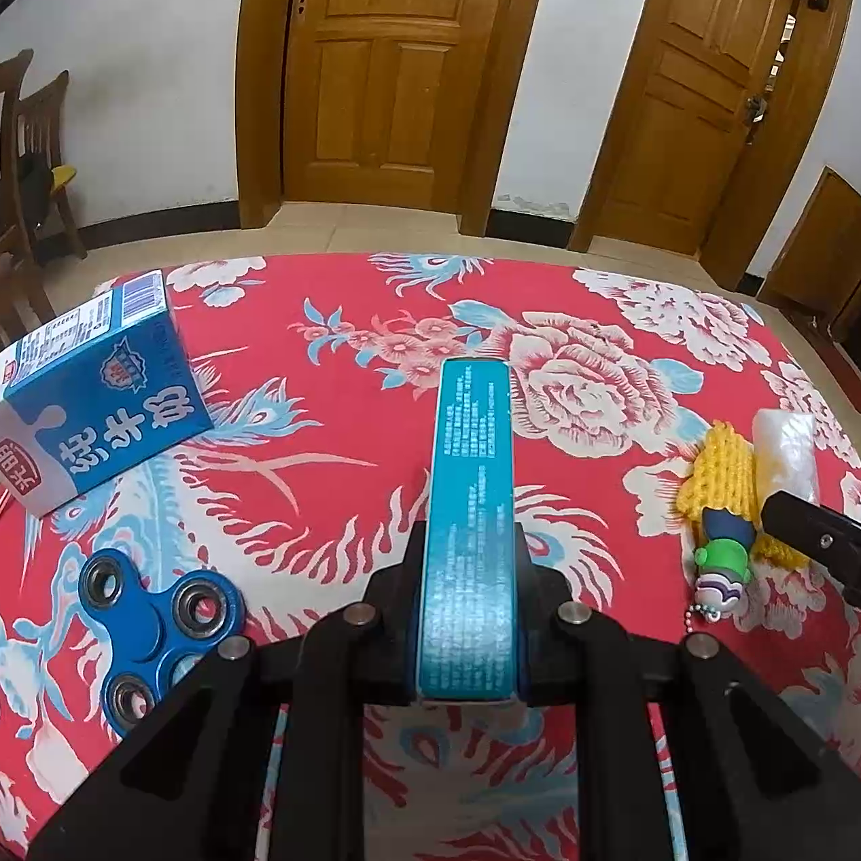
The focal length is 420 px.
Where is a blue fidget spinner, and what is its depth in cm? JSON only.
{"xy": [162, 632], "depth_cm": 9.3}
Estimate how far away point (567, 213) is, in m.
1.475
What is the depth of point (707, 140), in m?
1.384
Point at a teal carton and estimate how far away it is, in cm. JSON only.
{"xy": [468, 583], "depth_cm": 8.0}
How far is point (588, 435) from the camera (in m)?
0.189
